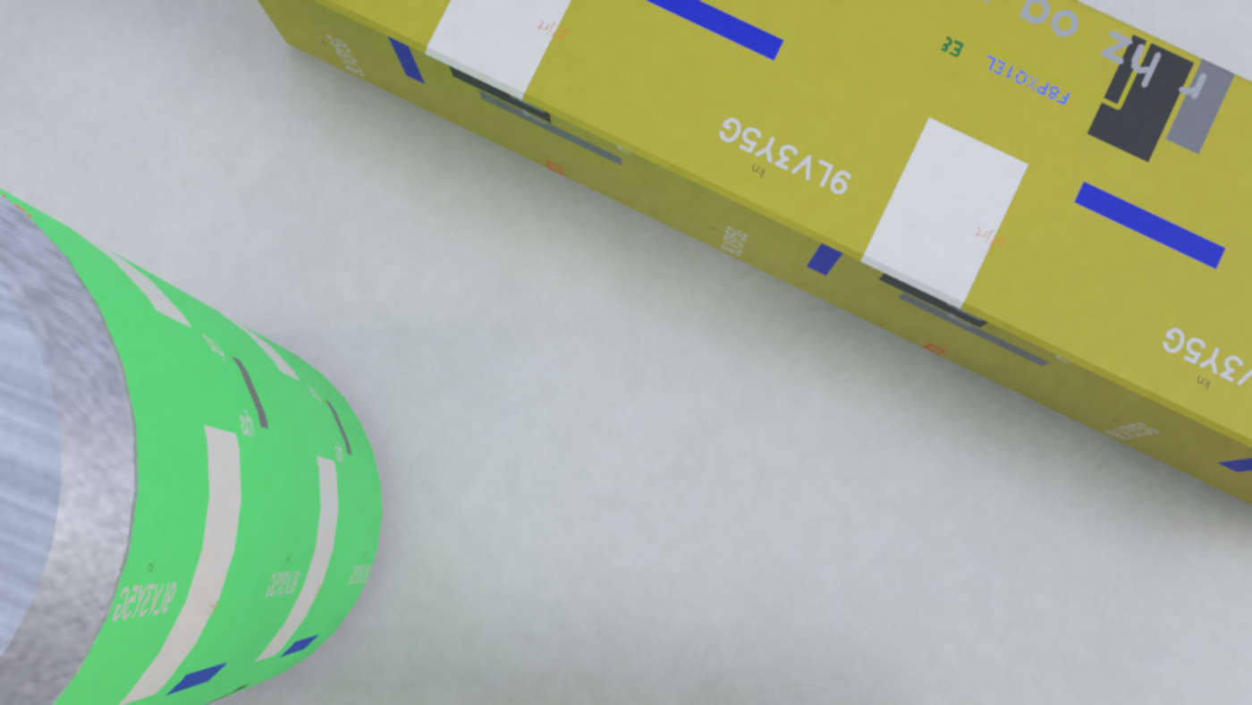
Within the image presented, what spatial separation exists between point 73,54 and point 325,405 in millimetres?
81

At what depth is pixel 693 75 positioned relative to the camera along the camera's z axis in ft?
0.724

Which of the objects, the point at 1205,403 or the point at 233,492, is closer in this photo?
the point at 233,492

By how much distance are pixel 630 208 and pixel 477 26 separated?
0.047 metres

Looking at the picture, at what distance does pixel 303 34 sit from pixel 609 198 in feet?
0.168

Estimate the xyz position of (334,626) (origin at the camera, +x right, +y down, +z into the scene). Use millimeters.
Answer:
(-42, 39, 242)

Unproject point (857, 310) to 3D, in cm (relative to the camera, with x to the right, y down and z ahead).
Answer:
(3.4, -0.6, 25.1)

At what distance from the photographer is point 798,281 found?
25.1cm

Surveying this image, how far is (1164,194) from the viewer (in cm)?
21.9

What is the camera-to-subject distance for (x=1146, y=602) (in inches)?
9.90

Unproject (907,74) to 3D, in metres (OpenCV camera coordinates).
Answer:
(0.037, -0.036, 0.221)

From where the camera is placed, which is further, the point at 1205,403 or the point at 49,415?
the point at 1205,403

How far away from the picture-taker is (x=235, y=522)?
15.6 centimetres

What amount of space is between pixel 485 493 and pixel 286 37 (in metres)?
0.075

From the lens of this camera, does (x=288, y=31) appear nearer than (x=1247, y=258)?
No

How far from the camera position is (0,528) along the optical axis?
0.391 feet

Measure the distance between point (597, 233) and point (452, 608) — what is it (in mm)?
60

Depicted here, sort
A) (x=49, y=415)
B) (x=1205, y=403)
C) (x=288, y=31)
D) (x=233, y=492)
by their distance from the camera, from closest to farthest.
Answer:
(x=49, y=415) → (x=233, y=492) → (x=1205, y=403) → (x=288, y=31)

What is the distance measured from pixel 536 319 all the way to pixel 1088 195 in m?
0.084

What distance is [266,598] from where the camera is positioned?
0.586ft

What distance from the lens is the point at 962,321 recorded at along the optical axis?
0.225 m

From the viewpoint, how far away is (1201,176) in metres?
0.219

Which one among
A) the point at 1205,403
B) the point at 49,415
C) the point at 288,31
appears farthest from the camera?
the point at 288,31
